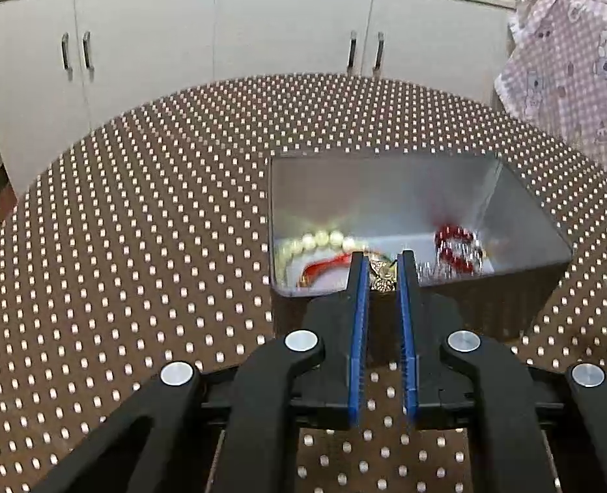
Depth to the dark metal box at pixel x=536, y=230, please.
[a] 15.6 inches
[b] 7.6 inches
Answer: [b]
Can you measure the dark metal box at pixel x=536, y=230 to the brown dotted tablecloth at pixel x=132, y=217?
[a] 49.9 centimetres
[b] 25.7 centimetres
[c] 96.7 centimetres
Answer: [b]
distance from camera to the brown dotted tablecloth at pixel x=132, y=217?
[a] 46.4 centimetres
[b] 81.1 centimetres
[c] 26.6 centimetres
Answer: [c]
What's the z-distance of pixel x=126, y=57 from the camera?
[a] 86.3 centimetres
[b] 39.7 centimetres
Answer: [a]
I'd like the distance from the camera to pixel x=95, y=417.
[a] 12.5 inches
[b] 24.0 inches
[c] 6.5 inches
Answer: [c]
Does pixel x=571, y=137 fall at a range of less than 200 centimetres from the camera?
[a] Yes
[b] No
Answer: [a]
